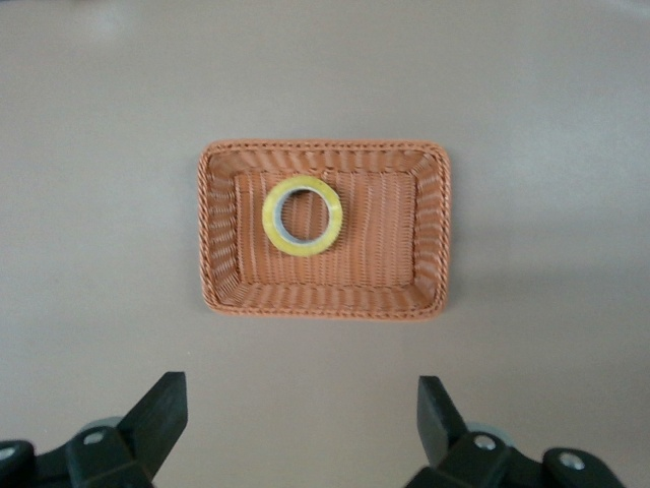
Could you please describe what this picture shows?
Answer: A roll of yellow tape sits inside a woven orange-brown basket on a plain pale surface, with two dark gripper fingers at the bottom edge.
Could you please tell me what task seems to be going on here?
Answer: Possibly placing or picking up a tape roll
Break down the path from the hand to the basket at pixel (x=428, y=234) into its three gripper-frame parts. (in millimetres)
Answer: Right 151 mm, up 47 mm, forward 400 mm
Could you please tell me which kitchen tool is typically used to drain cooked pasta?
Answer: A colander
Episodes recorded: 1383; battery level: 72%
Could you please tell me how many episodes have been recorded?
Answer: 1383 episodes
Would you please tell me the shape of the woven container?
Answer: Rectangular with rounded corners
